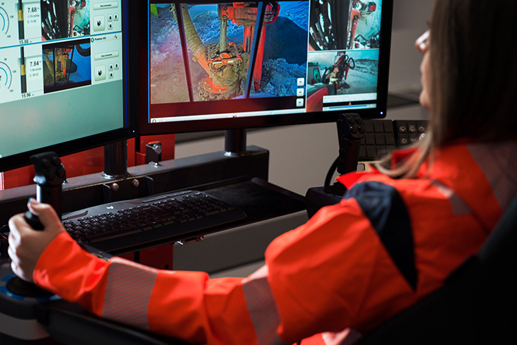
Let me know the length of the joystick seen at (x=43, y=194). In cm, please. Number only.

24

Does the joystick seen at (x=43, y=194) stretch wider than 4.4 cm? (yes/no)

Yes.

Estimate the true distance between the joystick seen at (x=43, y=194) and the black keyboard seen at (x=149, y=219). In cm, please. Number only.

26

